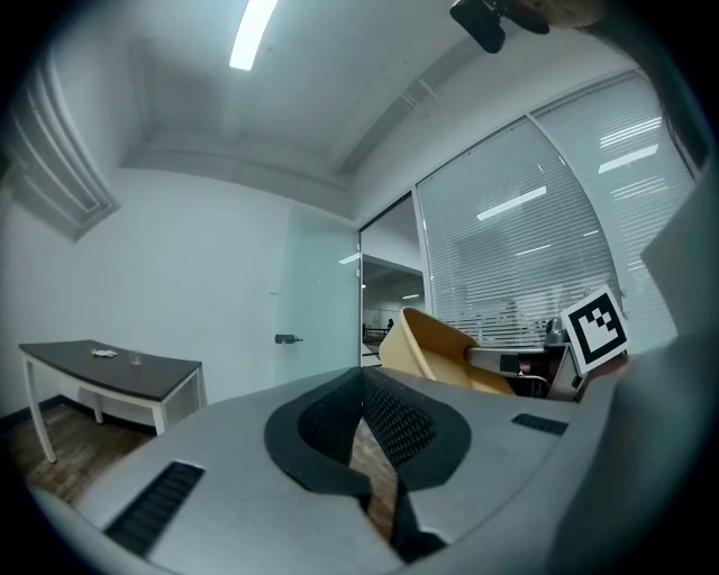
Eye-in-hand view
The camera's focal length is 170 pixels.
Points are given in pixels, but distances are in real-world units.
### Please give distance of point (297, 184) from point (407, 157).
About 1.59 m.

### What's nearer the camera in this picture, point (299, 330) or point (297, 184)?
Point (299, 330).

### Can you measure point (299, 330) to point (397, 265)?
About 2.21 m.

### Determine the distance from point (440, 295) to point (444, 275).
About 0.16 m.

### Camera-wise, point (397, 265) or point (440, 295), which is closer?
Point (440, 295).

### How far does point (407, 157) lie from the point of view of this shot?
About 1.78 m.

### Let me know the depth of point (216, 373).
About 1.18 m.

